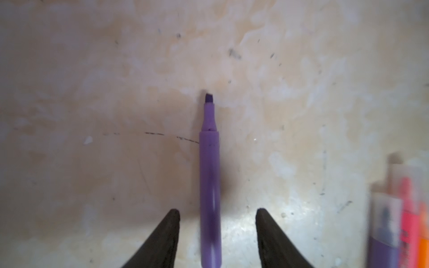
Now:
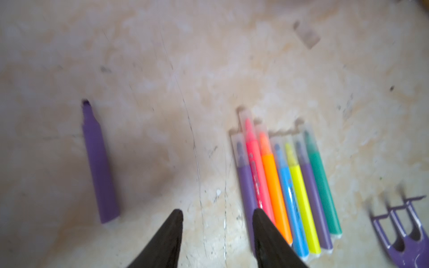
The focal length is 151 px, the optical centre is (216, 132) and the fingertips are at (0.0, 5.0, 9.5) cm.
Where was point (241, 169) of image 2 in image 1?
[381, 246]
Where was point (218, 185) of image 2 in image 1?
[339, 252]
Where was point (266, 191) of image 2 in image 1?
out of view
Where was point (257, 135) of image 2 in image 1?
[417, 207]
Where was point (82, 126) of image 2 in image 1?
[197, 131]
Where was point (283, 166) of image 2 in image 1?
out of view
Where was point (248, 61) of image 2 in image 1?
[421, 89]
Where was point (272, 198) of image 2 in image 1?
out of view
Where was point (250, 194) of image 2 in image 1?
out of view
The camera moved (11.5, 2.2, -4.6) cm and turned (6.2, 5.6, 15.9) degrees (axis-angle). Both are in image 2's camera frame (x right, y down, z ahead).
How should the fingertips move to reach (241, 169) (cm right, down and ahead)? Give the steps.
Match in image 1: (381, 246)
Lens distortion: small
With the camera's turn undone = (381, 246) rotated by (-6.2, -5.6, -15.9) degrees = (386, 212)
Disparity in x = 386 - 241 = 145 px
Pixels from centre = 386 - 216 = 170 px
Depth = (focal length · move right - pixels from centre · move ahead) / disparity = (151 · 11.5 - 170 · (-4.6)) / 145 = (1736.5 - (-782)) / 145 = 2518.5 / 145 = 17.4 cm
Right of the camera ≈ 2.8 cm
Down from the camera ≈ 4.0 cm
Offset = (right, down, depth) - fingertips = (2.8, 4.0, 17.4) - (0.0, 5.0, 9.5) = (2.8, -1.0, 7.9) cm
Is that point where the fingertips would close? no
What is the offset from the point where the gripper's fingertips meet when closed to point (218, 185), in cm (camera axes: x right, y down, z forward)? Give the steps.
Match in image 1: (339, 252)
Lens distortion: small
With the camera's turn undone = (339, 252) rotated by (-6.2, -5.6, -15.9) degrees = (354, 231)
Disparity in x = 354 - 218 = 136 px
Pixels from centre = 354 - 216 = 138 px
Depth = (focal length · move right - pixels from centre · move ahead) / disparity = (151 · 11.5 - 138 · (-4.6)) / 136 = (1736.5 - (-634.8)) / 136 = 2371.3 / 136 = 17.4 cm
Right of the camera ≈ 0.2 cm
Down from the camera ≈ 5.7 cm
Offset = (right, down, depth) - fingertips = (0.2, 5.7, 17.4) - (0.0, 5.0, 9.5) = (0.2, 0.7, 7.9) cm
Is that point where the fingertips would close? no
